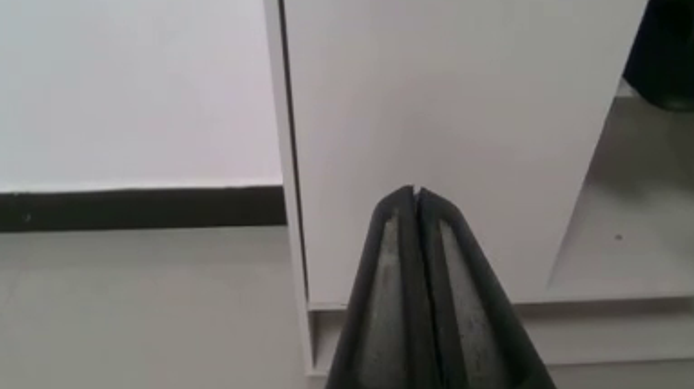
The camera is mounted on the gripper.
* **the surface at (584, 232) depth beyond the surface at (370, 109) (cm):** 20
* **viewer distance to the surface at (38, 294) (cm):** 68
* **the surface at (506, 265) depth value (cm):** 50
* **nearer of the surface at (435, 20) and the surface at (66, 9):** surface at (435, 20)
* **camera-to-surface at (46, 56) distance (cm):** 61
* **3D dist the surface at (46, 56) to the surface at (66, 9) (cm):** 6
